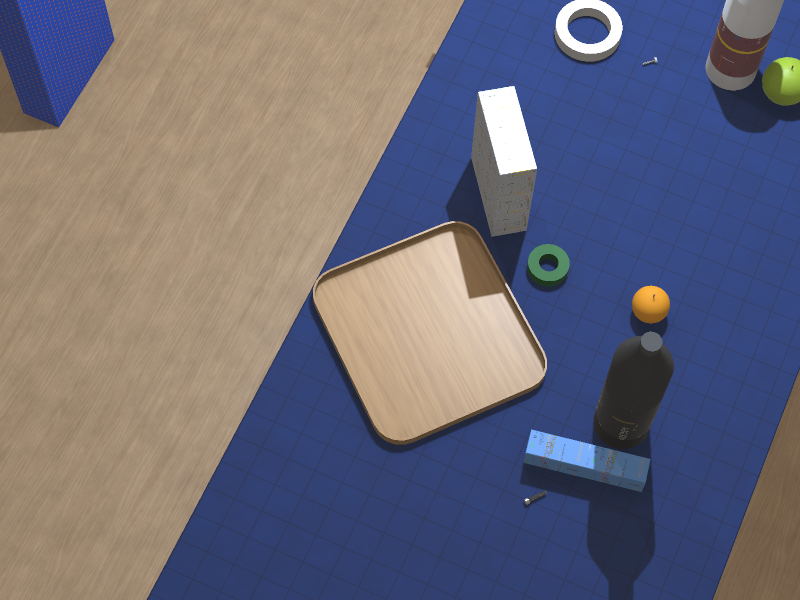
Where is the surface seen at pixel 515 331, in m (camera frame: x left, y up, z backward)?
(-0.185, -0.050, -2.619)

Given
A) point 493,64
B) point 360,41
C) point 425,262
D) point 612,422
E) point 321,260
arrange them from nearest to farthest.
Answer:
point 612,422
point 425,262
point 493,64
point 321,260
point 360,41

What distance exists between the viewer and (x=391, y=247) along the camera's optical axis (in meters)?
2.667

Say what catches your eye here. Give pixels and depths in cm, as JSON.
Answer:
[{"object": "box", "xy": [503, 161], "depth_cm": 252.1}]

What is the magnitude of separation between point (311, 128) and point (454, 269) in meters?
1.074

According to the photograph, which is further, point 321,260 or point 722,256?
point 321,260

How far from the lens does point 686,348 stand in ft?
8.573

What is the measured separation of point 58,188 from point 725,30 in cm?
156.2

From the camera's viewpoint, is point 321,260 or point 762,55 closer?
point 762,55

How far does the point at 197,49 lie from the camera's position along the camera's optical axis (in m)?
3.732

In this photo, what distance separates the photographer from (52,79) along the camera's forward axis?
3.504m

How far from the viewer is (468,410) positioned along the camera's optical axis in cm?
255.9

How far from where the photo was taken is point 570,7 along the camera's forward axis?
112.80 inches

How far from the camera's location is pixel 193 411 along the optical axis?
3.351m

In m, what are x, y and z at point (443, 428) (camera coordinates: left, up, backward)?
(-0.068, -0.200, -2.545)

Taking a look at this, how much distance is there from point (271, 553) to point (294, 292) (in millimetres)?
1087

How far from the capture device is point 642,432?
2489 millimetres

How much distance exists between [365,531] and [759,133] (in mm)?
969
